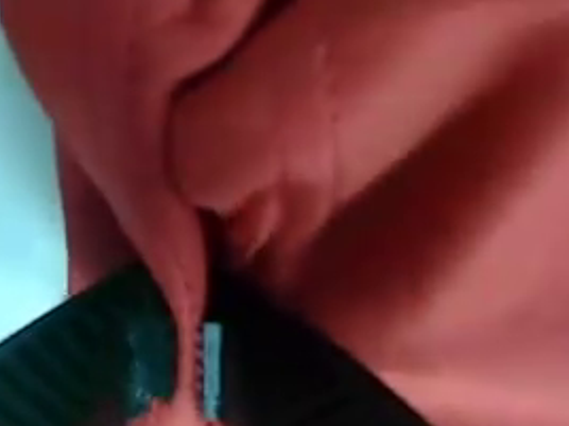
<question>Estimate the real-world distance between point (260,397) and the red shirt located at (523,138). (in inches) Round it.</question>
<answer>Around 2 in, point to point.</answer>
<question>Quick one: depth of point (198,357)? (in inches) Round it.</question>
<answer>About 5 in from the camera.</answer>
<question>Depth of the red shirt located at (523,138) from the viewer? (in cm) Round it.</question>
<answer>Somewhere near 12 cm.</answer>
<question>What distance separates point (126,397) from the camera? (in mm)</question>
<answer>121 mm or so.</answer>
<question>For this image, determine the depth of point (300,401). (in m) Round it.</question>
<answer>Around 0.11 m.</answer>
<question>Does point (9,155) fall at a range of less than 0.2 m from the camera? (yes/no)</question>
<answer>yes</answer>
